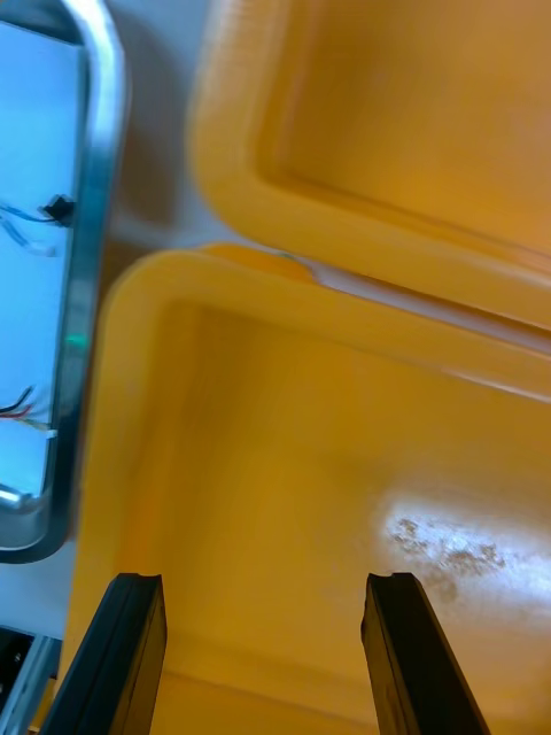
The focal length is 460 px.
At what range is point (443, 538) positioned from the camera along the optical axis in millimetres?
238

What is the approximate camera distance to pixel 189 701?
290 mm

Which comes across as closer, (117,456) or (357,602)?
(117,456)

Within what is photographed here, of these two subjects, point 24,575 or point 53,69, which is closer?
point 53,69

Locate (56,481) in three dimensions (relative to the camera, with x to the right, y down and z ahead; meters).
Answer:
(-0.097, 0.053, 0.209)

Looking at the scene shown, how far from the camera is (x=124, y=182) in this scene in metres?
0.184

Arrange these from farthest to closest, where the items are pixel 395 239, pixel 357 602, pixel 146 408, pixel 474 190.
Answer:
pixel 357 602
pixel 474 190
pixel 146 408
pixel 395 239

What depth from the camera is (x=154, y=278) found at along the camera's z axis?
129mm

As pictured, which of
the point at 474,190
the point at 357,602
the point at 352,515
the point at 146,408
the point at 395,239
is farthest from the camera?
the point at 357,602

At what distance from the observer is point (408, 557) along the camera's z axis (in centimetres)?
24.4

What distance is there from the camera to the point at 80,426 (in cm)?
19.6

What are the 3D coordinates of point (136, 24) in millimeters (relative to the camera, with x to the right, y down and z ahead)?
(-47, -125, 163)

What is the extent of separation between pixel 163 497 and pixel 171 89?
0.622 feet

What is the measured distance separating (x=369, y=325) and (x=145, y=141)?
11.9 cm

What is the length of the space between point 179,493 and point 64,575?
10.4 cm

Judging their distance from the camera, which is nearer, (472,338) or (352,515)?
(472,338)

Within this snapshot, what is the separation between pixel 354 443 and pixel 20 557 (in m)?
0.176

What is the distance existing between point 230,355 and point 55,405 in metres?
0.092

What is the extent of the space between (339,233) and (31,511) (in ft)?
0.703

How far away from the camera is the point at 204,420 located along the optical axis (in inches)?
8.72

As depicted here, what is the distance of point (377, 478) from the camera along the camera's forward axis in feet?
0.742

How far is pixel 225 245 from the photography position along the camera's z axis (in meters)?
0.189

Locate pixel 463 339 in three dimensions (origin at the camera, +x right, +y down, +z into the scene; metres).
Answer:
(0.057, -0.008, 0.131)
